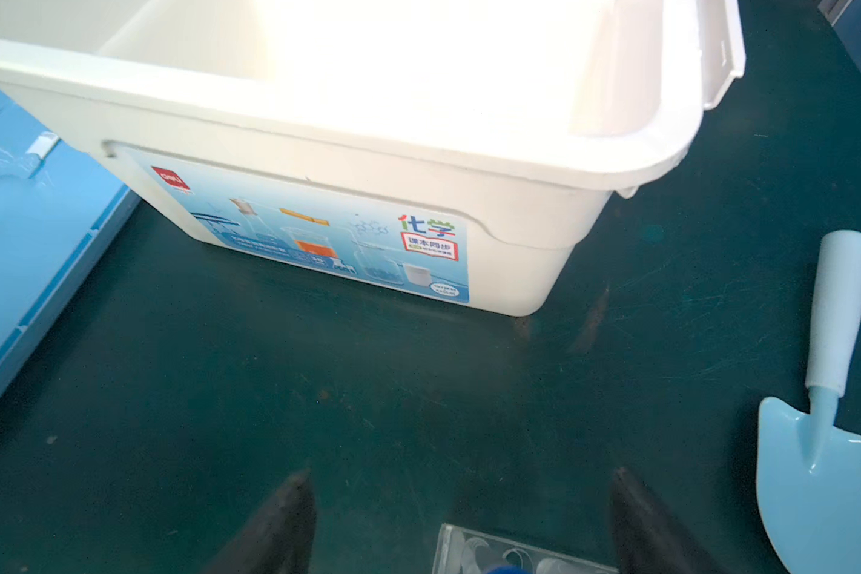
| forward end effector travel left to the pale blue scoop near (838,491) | 78 mm |
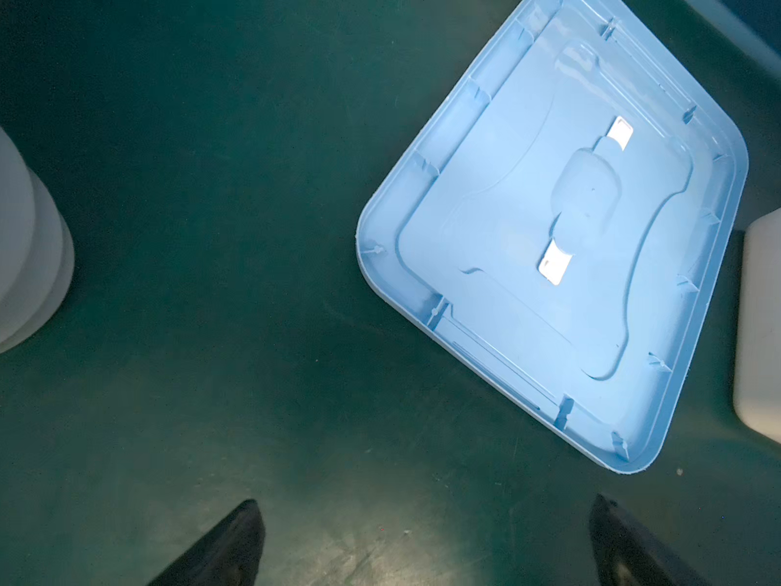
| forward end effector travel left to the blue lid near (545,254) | 161 mm |
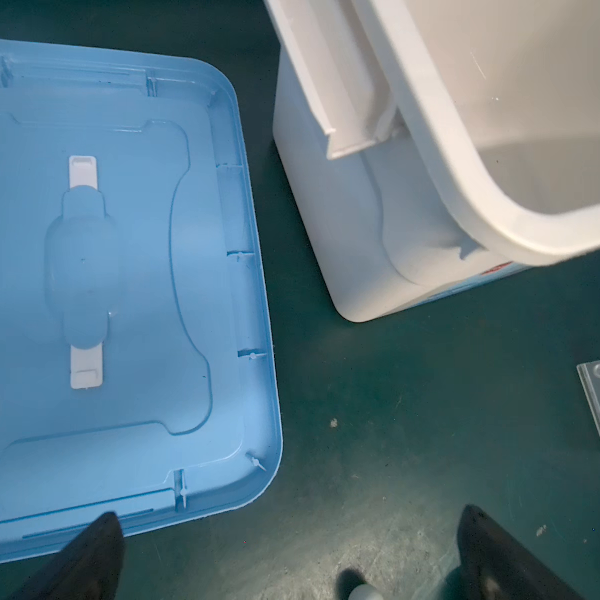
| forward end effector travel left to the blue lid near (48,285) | 149 mm |
